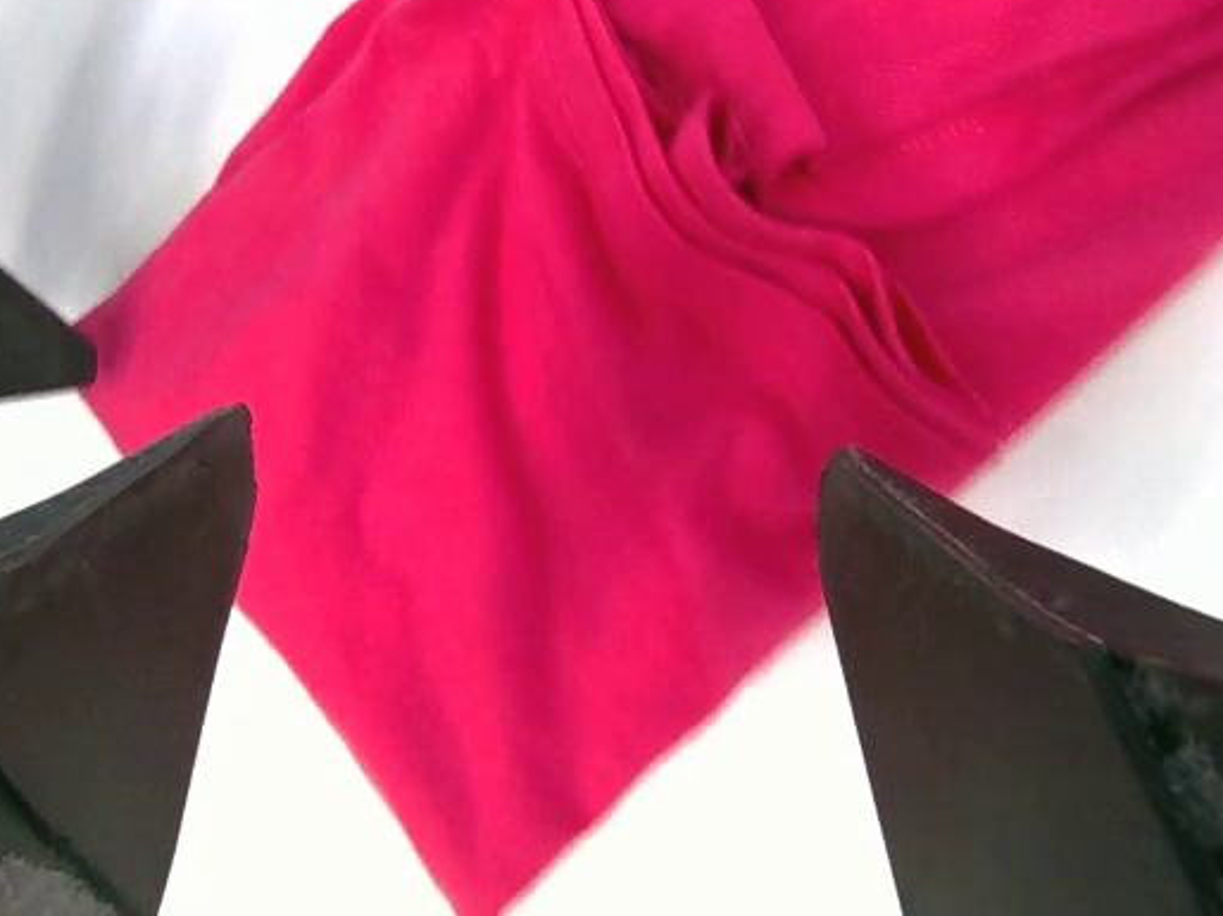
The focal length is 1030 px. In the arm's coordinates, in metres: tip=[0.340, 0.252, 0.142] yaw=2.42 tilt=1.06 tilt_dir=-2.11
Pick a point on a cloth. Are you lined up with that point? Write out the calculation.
Cloth: pixel (841, 65)
Going straight down, the gripper lands at: (668, 480)
Offset right in the picture ≈ 0.046 m
Offset up in the picture ≈ 0.101 m
Picture right, in the arm's axes = (cos(yaw), sin(yaw)) = (cos(2.42), sin(2.42)) = (-0.751, 0.661)
Picture up, in the arm's axes = (-sin(yaw), cos(yaw)) = (-0.661, -0.751)
Move = offset right × picture right + offset up × picture up = 0.046 × (-0.751, 0.661) + 0.101 × (-0.661, -0.751) = (-0.101, -0.045) m
Target = tip + move = (0.340, 0.252) + (-0.101, -0.045) = (0.239, 0.207) m
Distance to move = √((-0.101)² + (-0.045)²) = 0.111 m
Lined up (within 0.02 m)? 0.111 ≥ 0.02, so no
